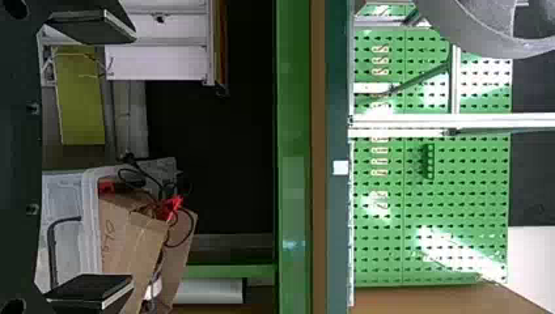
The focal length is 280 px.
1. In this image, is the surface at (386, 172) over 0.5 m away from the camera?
yep
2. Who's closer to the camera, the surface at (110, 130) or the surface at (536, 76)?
the surface at (110, 130)
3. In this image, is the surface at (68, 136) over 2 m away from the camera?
nope
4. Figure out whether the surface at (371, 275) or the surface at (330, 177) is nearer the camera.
the surface at (330, 177)
